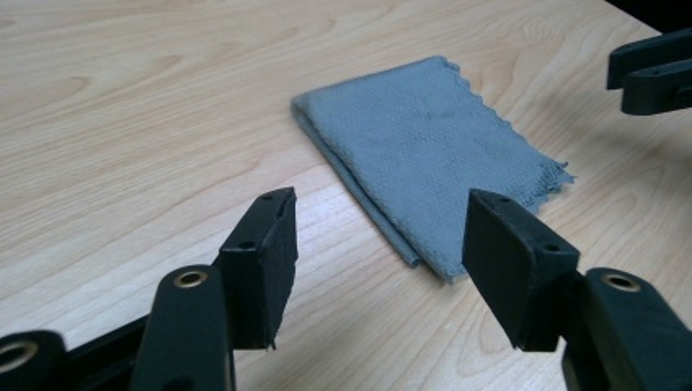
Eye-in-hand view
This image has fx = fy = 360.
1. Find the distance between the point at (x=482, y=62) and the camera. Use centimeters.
27.5 centimeters
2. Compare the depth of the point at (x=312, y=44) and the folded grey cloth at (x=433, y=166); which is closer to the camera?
the folded grey cloth at (x=433, y=166)
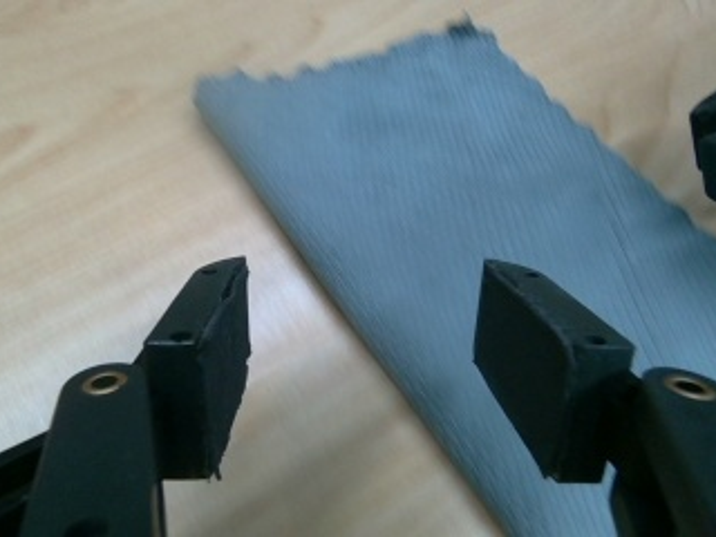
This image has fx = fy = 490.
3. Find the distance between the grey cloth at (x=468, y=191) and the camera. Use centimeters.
16.4 centimeters
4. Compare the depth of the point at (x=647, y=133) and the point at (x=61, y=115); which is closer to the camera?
the point at (x=61, y=115)
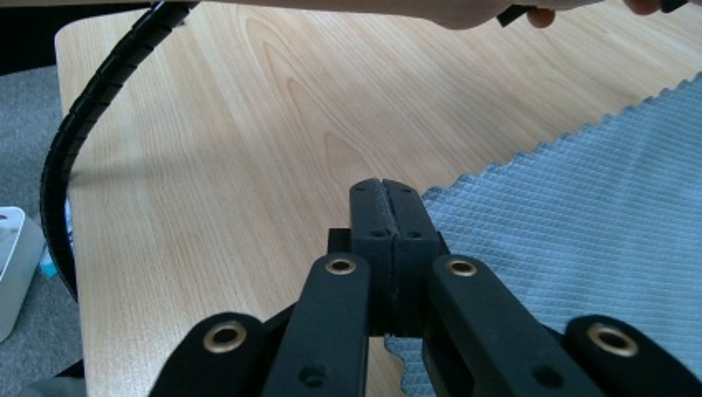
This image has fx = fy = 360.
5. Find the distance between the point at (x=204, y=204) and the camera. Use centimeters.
18.4 centimeters
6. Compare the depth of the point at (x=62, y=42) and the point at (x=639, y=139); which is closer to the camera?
the point at (x=639, y=139)
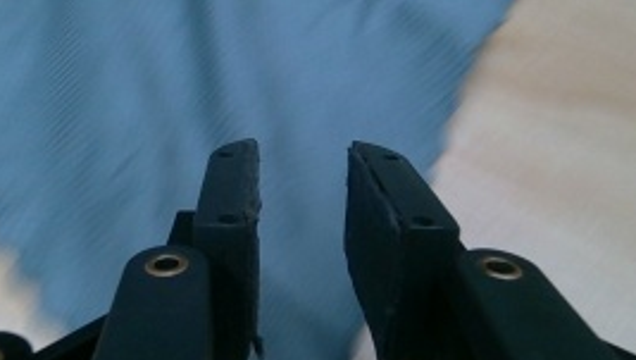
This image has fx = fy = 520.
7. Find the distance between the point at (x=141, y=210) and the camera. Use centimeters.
14.5 centimeters
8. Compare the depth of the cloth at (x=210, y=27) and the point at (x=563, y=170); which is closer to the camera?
the point at (x=563, y=170)
